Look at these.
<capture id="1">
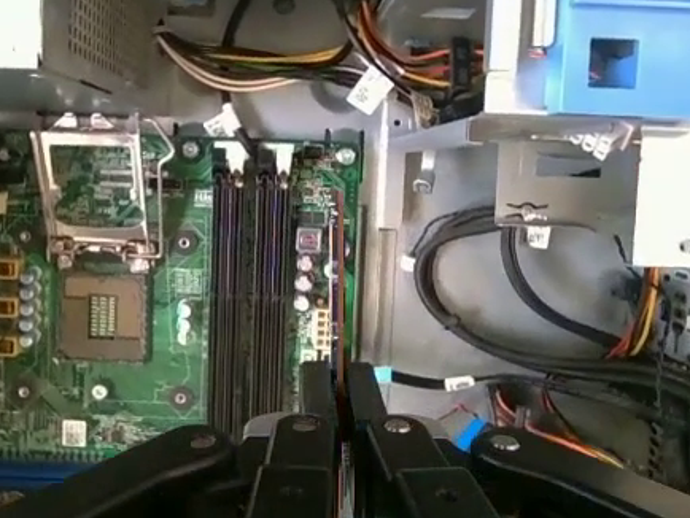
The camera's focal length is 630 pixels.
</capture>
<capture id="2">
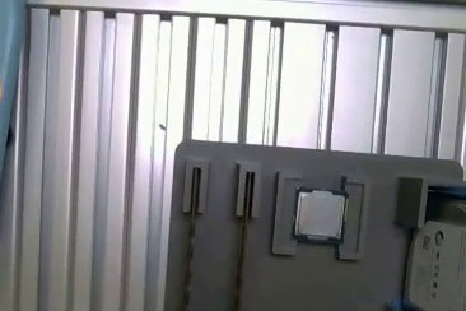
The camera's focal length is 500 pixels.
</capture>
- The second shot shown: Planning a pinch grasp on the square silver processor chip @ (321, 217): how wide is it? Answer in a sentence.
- The square silver processor chip @ (321, 217) has a width of 0.033 m.
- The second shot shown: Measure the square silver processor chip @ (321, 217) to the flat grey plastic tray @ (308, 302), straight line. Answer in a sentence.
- The vector from the square silver processor chip @ (321, 217) to the flat grey plastic tray @ (308, 302) has a length of 0.064 m.
